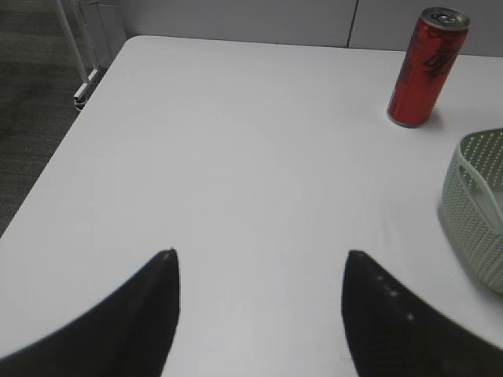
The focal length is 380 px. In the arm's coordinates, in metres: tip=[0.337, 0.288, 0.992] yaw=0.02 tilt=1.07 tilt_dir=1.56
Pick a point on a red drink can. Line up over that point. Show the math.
Red drink can: at (441, 31)
Going straight down, the gripper lands: below the image
Offset right in the image ≈ 0.208 m
Offset up in the image ≈ 0.351 m
Image right, in the arm's axes = (cos(yaw), sin(yaw)) = (cos(0.02), sin(0.02)) = (1.000, 0.020)
Image up, in the arm's axes = (-sin(yaw), cos(yaw)) = (-0.020, 1.000)
Move = offset right * image right + offset up * image up = 0.208 * (1.000, 0.020) + 0.351 * (-0.020, 1.000) = (0.201, 0.355) m
New position = tip + move = (0.337, 0.288) + (0.201, 0.355) = (0.538, 0.643) m
Length of the move = sqrt(0.201^2 + 0.355^2) = 0.408 m
Lined up before moving (within 0.02 m)? 0.408 >= 0.02, so no
